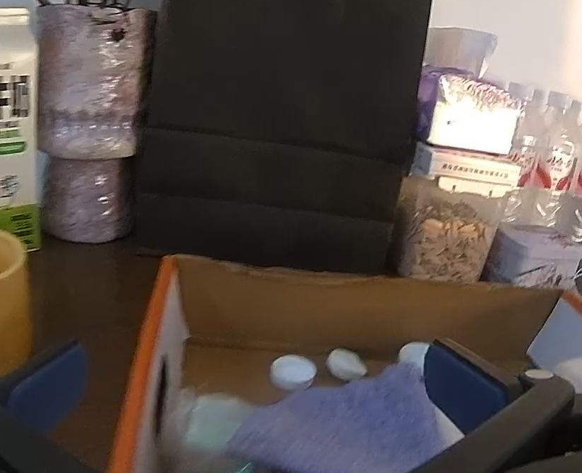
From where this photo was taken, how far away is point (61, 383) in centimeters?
Maybe 11.1 cm.
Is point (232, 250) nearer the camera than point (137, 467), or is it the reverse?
It's point (137, 467).
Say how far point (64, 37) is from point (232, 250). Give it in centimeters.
About 26.8 cm apart.
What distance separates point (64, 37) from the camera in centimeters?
43.3 cm or so.
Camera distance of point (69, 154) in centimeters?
Depth: 47.3 cm.
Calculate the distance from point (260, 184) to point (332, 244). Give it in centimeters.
Estimated: 9.6 cm.
